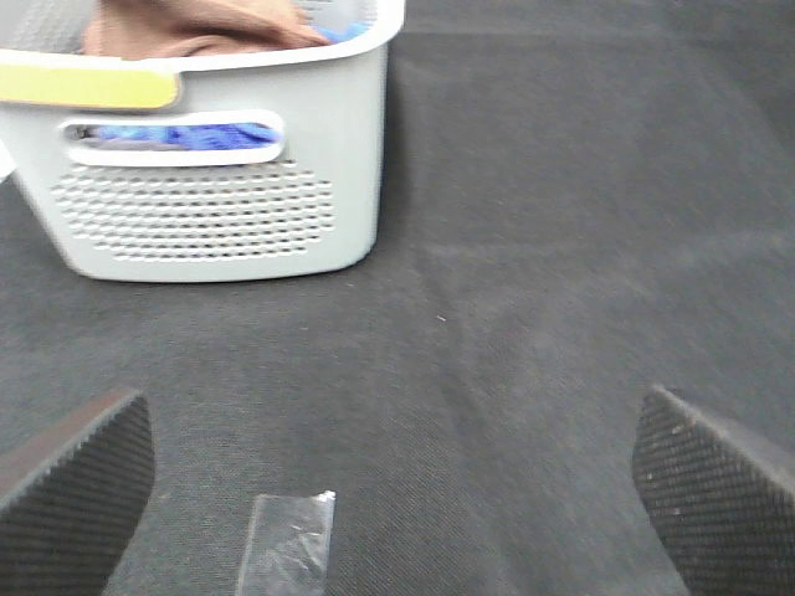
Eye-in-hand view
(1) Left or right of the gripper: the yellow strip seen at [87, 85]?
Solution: left
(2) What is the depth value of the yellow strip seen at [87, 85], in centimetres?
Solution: 27.2
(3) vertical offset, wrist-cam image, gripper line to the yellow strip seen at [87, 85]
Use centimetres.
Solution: 5.2 up
